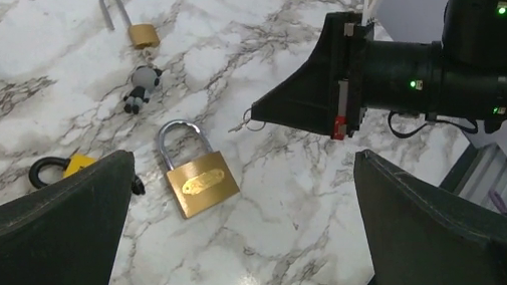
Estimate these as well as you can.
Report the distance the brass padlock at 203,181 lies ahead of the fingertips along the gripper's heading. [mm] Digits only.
122
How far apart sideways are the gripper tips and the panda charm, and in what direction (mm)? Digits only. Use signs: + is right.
-113
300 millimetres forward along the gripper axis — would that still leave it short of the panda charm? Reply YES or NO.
NO
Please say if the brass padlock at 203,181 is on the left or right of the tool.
left
